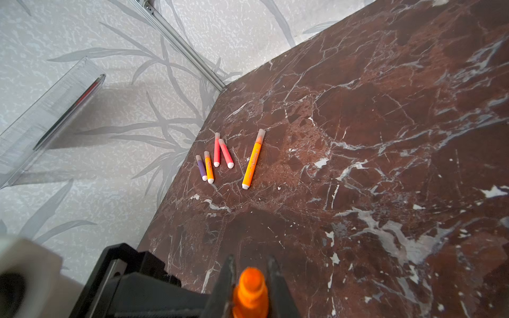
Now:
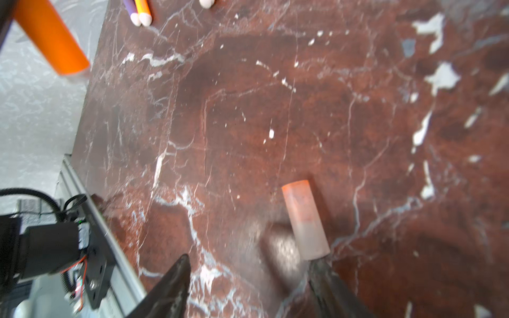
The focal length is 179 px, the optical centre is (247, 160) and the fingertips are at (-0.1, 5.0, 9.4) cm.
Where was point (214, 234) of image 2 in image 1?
out of view
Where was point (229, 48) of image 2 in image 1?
[255, 214]
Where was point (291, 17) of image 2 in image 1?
[283, 210]
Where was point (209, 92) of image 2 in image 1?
[243, 235]
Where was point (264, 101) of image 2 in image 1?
[270, 250]
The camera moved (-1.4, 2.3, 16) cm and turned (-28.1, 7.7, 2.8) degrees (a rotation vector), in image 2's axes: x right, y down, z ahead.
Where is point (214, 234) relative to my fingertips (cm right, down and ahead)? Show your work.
In image 1: out of view, so can't triangulate
Depth by eye ≈ 14.0 cm
Right of the camera ≈ -2.6 cm
Down from the camera ≈ 5.4 cm
From the fingertips = (right, down, depth) − fingertips = (-2.6, 5.4, 14.0) − (-0.1, 5.0, 9.4) = (-2.5, 0.4, 4.6) cm
If I closed now, would that point be between the fingertips? no
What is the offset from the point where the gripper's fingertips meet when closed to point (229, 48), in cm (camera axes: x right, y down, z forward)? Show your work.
In image 1: (255, 214)
Lens distortion: small, but non-square pixels can throw off triangulation
Depth by eye ≈ 15.7 cm
Right of the camera ≈ -1.6 cm
Down from the camera ≈ -9.2 cm
From the fingertips = (right, down, depth) − fingertips = (-1.6, -9.2, 15.7) − (-0.1, 5.0, 9.4) = (-1.5, -14.2, 6.3) cm
If I closed now, would that point be between the fingertips? no
